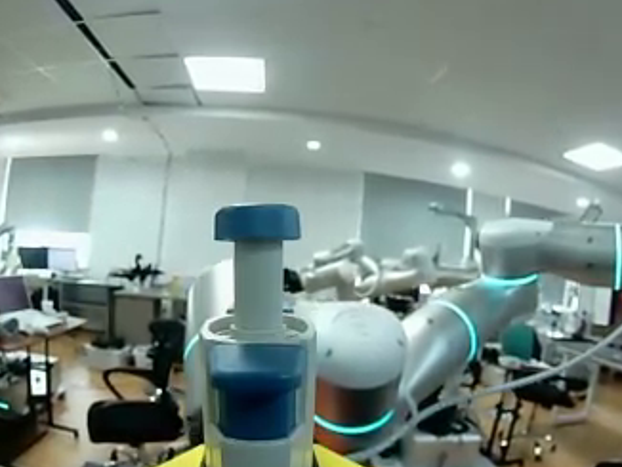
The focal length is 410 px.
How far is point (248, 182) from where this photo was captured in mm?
5195

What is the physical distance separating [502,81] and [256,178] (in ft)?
11.119

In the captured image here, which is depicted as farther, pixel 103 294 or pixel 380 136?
pixel 103 294

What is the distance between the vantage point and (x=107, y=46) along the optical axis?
94.99 inches

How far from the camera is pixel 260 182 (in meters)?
5.222

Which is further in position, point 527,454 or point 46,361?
point 527,454

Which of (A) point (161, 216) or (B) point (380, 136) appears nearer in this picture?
(B) point (380, 136)

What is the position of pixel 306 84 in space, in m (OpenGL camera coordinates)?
(-0.011, 1.241, -3.215)

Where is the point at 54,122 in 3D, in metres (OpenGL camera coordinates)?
(-2.597, 1.273, -3.518)

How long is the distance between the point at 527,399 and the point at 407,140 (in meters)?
2.630

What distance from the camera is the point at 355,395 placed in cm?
33.6

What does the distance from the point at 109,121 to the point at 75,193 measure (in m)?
1.705

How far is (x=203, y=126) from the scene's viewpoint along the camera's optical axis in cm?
402.4

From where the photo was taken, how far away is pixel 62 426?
6.396 ft

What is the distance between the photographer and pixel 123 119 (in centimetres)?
362.2

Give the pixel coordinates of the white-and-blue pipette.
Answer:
(260,450)

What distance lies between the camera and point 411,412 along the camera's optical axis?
416 millimetres

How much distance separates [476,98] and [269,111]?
1860mm
